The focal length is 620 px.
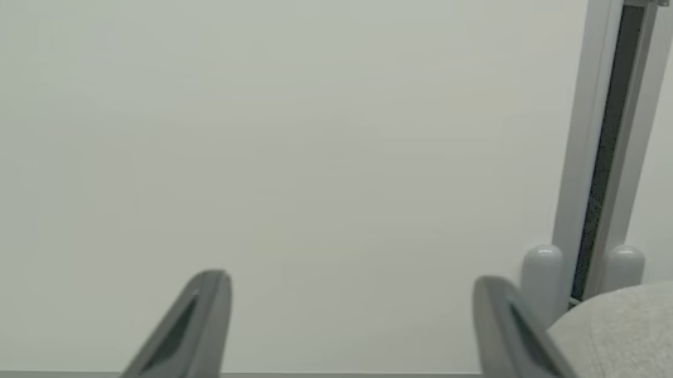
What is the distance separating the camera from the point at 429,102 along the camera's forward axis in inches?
22.53

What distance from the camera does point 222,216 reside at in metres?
0.620

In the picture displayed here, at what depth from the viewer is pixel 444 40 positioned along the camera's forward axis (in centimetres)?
55.2

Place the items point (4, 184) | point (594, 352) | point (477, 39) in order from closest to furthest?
point (594, 352) → point (477, 39) → point (4, 184)

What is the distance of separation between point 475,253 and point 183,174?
0.986 feet

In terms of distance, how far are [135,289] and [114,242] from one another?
0.057 m

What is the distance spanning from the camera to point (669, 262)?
0.622 meters

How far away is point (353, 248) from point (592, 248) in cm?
24.7

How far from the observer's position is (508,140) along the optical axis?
581mm

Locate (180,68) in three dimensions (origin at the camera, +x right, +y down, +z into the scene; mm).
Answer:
(-139, -106, 571)

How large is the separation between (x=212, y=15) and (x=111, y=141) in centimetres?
15.4

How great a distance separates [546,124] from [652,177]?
0.121 meters

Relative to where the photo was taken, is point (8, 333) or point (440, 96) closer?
point (440, 96)

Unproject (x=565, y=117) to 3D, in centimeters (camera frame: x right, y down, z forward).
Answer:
(20.9, -6.5, 57.2)

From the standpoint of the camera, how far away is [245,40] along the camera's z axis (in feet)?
1.835

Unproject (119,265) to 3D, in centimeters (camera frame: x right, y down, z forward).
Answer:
(-22.7, 8.0, 64.4)

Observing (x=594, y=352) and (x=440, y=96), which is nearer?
(x=594, y=352)

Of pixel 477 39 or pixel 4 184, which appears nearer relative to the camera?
pixel 477 39

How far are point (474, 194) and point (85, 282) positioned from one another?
0.414 metres

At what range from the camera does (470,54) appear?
555mm

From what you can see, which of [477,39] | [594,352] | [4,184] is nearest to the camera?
[594,352]

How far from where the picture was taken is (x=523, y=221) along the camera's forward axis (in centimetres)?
61.0

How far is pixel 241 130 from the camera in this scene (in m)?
0.588
